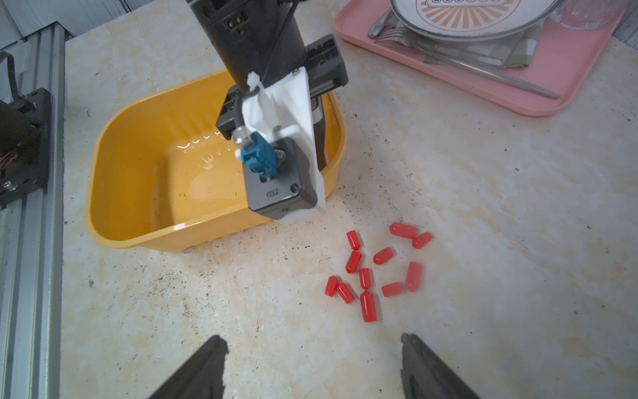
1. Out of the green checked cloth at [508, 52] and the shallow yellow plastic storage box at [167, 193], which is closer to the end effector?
The shallow yellow plastic storage box
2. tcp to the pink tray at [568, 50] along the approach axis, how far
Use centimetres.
About 25.2 centimeters
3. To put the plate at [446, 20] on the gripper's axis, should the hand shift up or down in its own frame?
Up
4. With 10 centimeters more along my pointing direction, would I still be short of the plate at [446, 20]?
Yes
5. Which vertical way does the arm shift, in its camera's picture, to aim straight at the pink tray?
Up
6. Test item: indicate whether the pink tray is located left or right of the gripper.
Right
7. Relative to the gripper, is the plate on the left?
No
